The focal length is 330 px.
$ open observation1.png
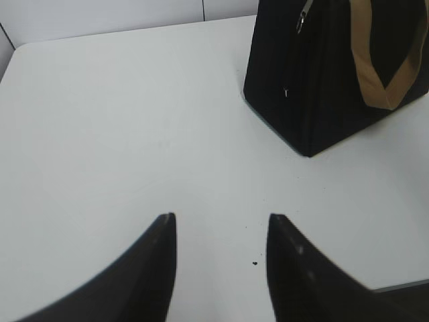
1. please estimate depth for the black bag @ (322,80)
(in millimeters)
Estimated at 346 mm.
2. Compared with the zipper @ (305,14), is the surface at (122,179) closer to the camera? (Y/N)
N
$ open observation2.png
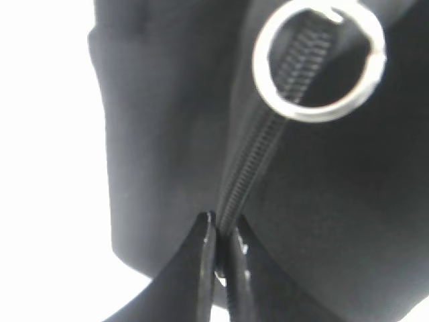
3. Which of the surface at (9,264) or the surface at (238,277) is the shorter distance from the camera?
The surface at (238,277) is nearer.
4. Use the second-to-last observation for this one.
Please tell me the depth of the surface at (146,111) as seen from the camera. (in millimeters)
502 mm.
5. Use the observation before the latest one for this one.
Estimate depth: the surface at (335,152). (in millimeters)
Maybe 426 mm.
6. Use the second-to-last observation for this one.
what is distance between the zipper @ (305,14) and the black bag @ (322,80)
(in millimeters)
Best guess: 68 mm.
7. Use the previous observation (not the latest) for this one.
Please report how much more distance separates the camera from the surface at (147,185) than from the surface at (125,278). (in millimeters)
About 328 mm.
